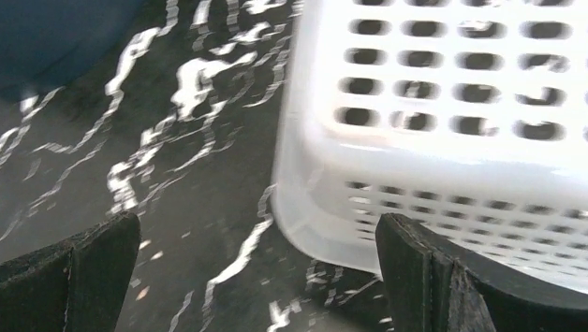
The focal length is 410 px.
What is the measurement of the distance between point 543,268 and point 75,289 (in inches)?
6.87

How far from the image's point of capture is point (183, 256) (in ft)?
0.769

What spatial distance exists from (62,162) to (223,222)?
0.127 metres

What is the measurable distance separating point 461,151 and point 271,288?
0.463ft

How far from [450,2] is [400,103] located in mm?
33

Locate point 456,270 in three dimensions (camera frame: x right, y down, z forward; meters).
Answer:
(0.035, 0.023, 0.088)

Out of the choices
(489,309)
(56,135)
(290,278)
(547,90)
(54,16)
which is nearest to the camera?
(489,309)

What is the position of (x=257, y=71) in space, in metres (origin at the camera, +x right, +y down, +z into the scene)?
(-0.022, -0.057, 0.244)

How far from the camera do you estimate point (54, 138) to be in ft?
0.897

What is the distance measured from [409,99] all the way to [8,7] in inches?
8.81

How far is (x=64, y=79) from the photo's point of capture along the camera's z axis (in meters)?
0.279

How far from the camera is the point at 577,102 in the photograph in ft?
0.348

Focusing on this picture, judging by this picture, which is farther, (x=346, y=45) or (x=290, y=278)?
(x=290, y=278)

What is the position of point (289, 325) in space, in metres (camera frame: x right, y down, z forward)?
(-0.002, 0.085, 0.212)

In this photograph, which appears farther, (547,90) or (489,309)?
(547,90)

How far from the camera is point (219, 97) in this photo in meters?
0.247

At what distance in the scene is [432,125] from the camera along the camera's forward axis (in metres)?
0.115

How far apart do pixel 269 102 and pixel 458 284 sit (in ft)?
0.564

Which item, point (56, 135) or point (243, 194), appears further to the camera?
point (56, 135)

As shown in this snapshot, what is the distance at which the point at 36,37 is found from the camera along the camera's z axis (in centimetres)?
24.1

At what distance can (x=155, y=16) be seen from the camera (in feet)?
0.886

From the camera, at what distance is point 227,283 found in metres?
0.225

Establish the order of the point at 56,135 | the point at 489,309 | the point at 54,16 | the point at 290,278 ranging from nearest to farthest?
the point at 489,309 → the point at 290,278 → the point at 54,16 → the point at 56,135
